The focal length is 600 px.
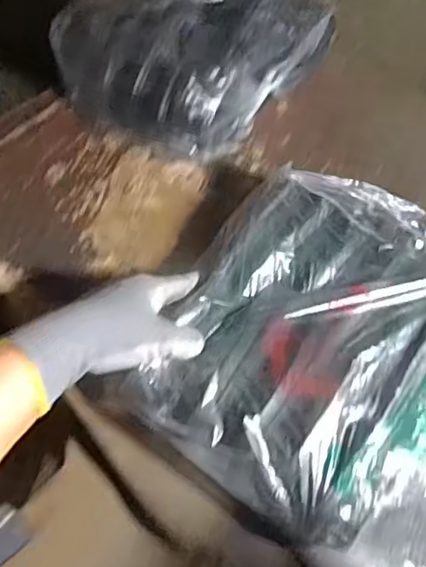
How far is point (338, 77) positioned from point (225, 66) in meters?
0.213

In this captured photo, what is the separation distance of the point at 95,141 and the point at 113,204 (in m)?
0.097

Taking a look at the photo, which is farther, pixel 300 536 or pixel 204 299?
pixel 204 299

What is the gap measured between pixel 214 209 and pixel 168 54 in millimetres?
170

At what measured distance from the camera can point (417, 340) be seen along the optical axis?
46.4cm

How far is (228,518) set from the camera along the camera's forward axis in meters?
0.478

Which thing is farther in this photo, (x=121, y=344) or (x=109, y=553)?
(x=109, y=553)

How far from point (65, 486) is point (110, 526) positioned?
54 mm

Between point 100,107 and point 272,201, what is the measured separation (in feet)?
0.857

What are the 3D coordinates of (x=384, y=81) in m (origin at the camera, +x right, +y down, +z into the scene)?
(0.215, -0.254, 0.771)

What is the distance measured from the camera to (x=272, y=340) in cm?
46.6

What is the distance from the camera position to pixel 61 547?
491 millimetres

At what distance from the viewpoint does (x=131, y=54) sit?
64.8 cm

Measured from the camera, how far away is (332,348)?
45.7cm

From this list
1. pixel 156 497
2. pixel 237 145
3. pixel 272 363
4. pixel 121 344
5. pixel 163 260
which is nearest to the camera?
pixel 121 344

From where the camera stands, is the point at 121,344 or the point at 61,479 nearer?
the point at 121,344

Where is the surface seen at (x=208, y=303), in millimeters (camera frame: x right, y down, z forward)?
(-4, 17, 483)

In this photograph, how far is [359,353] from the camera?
454 millimetres

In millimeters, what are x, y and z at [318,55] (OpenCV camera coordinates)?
(134, -289, 775)

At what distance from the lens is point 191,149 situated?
2.173ft

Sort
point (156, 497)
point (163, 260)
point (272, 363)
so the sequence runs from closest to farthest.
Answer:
point (272, 363) → point (156, 497) → point (163, 260)

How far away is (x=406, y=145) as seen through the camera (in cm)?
75.1

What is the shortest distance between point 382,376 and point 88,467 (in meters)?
0.271
